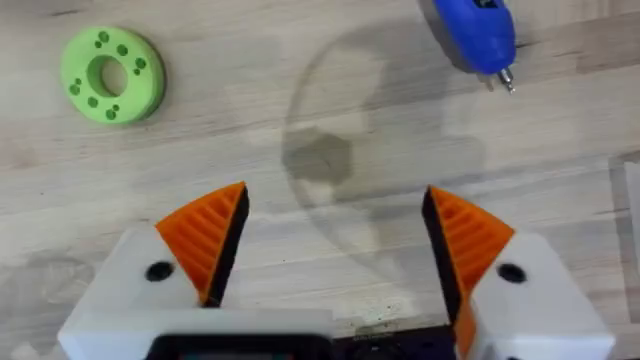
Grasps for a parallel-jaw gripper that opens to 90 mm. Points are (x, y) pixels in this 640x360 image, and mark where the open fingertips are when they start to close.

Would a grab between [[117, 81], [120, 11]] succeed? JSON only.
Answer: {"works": true}

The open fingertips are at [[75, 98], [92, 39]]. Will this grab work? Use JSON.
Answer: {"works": false, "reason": "finger_hits_object"}

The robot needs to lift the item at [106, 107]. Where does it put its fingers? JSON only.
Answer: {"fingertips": [[113, 16], [117, 75]]}

